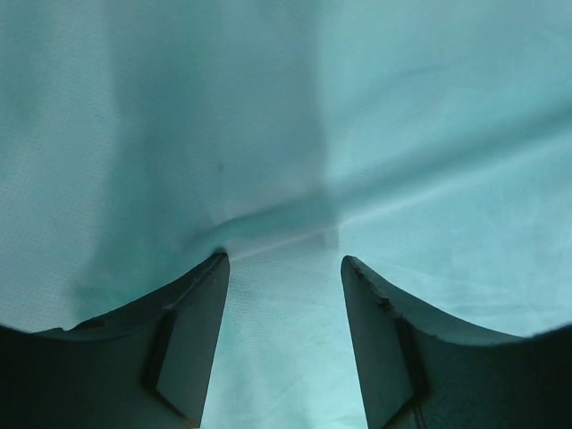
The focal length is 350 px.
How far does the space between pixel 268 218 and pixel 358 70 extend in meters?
0.07

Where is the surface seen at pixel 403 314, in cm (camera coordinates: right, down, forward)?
(2.8, 2.3, 8.4)

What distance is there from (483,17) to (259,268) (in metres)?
0.13

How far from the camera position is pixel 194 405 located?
105 mm

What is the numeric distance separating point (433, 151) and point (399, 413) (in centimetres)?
10.8

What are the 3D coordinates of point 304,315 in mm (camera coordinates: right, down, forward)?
(8, 49, 172)

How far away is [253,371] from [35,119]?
14.8 centimetres

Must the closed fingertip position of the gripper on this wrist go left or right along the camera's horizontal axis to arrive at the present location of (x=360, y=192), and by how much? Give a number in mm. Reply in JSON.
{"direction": "right", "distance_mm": 33}

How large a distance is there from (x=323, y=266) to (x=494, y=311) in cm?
12.1

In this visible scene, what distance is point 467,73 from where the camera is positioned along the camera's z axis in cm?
13.5

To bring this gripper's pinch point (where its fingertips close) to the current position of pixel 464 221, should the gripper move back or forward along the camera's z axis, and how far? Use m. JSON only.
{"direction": "forward", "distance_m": 0.020}

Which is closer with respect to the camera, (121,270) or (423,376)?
(423,376)

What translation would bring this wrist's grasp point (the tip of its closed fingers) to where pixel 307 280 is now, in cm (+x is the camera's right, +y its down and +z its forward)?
(1.1, 1.0, 1.3)

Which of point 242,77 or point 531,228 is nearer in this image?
point 242,77

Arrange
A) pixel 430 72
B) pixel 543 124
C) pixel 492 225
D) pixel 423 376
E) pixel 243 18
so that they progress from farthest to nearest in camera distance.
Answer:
pixel 492 225
pixel 543 124
pixel 430 72
pixel 243 18
pixel 423 376

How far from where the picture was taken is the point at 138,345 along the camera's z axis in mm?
65

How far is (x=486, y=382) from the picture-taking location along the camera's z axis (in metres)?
0.05

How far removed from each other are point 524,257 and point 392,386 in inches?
6.16

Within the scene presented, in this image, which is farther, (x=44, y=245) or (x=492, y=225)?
(x=492, y=225)

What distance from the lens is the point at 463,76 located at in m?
0.14

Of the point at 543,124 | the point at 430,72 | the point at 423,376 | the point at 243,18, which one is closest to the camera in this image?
the point at 423,376

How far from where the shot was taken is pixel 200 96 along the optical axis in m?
0.12

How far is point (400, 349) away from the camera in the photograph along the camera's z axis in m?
0.07

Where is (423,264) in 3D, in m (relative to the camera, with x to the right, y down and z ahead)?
(0.069, 0.023, 0.175)

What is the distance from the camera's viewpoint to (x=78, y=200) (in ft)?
0.41

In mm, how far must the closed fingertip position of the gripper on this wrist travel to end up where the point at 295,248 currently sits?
9

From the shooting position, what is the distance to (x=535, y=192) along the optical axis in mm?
171
